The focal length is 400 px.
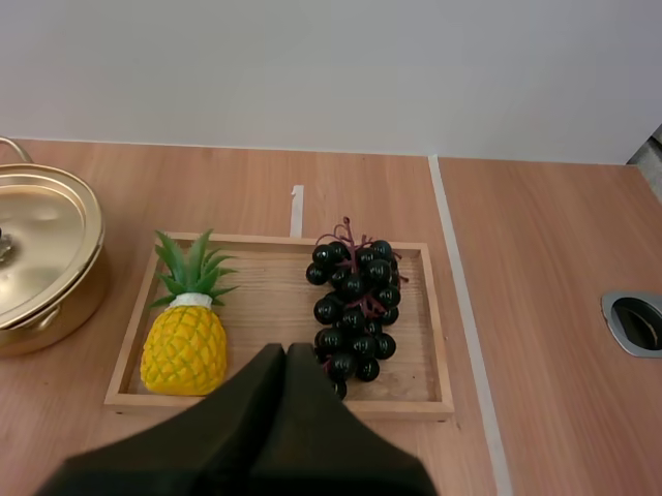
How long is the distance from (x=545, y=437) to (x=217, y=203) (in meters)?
0.379

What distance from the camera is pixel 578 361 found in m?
0.358

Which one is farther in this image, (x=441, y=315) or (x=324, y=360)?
(x=441, y=315)

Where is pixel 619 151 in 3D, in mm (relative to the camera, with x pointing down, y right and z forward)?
(-125, 353, 494)

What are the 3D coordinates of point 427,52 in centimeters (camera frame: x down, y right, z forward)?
(-19.5, 9.0, 38.8)

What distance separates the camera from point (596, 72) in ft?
1.337

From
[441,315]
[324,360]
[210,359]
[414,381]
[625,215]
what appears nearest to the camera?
[210,359]

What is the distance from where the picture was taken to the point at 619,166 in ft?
1.671

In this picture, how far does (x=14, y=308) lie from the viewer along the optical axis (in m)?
0.274

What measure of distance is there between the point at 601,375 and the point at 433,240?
194 mm

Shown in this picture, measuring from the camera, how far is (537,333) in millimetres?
371

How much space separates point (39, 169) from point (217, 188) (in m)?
0.162

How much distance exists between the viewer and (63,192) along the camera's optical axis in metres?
0.340

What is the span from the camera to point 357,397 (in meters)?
0.320

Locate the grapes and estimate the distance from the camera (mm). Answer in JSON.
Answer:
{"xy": [352, 300], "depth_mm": 324}

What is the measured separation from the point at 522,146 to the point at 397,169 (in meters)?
0.157

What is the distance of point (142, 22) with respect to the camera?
0.362 m

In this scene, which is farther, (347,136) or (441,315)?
(347,136)
